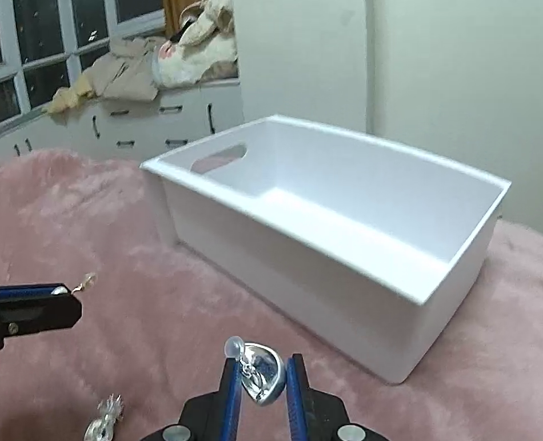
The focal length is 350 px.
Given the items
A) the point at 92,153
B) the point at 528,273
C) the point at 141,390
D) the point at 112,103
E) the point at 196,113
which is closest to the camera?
the point at 141,390

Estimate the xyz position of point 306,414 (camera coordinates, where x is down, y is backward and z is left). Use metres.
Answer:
(0.051, -0.083, -0.009)

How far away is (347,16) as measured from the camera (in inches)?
31.63

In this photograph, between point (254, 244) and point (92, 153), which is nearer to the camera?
point (254, 244)

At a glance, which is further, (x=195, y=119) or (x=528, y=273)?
(x=195, y=119)

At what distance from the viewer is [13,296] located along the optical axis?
0.135 metres

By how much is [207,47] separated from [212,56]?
45 mm

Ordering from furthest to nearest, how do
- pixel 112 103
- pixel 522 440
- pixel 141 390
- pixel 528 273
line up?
pixel 112 103 → pixel 528 273 → pixel 141 390 → pixel 522 440

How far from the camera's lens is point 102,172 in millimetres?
620

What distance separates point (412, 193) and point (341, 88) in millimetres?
695

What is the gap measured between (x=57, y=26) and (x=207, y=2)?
194.1 cm

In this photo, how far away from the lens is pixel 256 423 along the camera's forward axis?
186 mm

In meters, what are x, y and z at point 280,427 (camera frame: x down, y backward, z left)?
(0.122, -0.183, -0.006)

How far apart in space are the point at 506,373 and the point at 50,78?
3.168 m

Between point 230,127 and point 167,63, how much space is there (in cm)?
42.0

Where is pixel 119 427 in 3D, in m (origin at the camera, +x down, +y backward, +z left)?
(0.138, -0.194, 0.106)

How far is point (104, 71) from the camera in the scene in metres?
1.577

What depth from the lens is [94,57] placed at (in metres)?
2.364

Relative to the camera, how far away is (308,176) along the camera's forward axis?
41.3 centimetres

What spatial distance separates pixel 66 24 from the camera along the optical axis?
221.9cm

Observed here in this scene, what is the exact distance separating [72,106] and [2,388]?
6.341ft

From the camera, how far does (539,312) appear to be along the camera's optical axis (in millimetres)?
230

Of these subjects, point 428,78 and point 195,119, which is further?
point 195,119
